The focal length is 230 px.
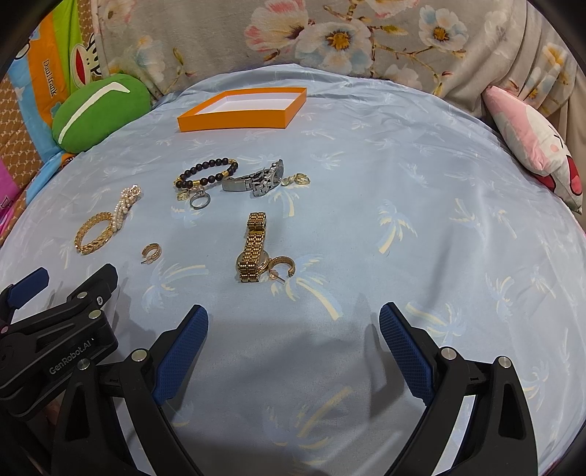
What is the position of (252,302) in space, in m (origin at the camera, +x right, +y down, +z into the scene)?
(-0.025, 0.033, 0.129)

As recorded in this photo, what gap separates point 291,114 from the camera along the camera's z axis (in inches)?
13.22

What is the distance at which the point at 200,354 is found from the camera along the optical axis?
4.20 inches

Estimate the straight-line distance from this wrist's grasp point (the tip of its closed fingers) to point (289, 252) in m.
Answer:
0.04

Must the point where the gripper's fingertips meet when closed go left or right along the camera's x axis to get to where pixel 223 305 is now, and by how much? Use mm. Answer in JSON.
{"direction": "left", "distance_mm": 44}

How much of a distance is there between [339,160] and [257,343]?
0.21 meters

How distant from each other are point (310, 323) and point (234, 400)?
60mm

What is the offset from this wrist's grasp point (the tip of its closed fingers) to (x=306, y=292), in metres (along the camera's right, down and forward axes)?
(0.006, -0.009, 0.005)

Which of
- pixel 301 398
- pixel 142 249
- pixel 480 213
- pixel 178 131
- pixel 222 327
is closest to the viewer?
pixel 301 398

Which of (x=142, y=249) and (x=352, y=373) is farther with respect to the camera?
(x=142, y=249)

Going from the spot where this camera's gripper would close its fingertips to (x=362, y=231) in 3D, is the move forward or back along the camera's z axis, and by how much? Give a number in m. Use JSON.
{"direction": "forward", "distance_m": 0.038}

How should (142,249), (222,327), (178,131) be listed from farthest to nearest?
(178,131) → (142,249) → (222,327)

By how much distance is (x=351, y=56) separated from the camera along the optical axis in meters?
0.46

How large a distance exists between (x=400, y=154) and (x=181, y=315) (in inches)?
11.91

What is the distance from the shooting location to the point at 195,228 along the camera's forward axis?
0.17m

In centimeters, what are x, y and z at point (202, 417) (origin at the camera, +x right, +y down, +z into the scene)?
(-4.6, 8.6, 8.3)

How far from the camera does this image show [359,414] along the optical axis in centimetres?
8.5

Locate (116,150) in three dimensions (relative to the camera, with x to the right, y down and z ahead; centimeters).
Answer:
(-37.7, -20.3, 33.7)

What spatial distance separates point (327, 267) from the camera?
0.15 meters

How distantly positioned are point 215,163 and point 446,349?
26.8 cm

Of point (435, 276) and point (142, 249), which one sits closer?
point (435, 276)

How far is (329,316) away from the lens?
0.12 m

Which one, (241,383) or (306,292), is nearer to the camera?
(241,383)

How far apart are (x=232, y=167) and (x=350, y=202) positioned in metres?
0.13

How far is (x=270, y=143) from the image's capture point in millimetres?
280

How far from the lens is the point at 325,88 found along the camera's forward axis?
452 mm

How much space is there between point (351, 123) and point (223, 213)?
287mm
